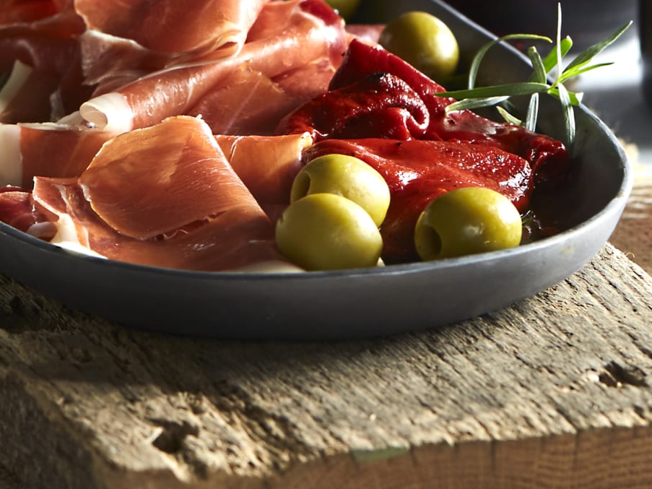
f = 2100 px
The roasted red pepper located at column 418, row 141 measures 4 cm across.
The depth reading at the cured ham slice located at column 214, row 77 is 52 cm.
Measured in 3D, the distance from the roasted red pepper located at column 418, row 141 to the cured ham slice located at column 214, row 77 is 5 cm.
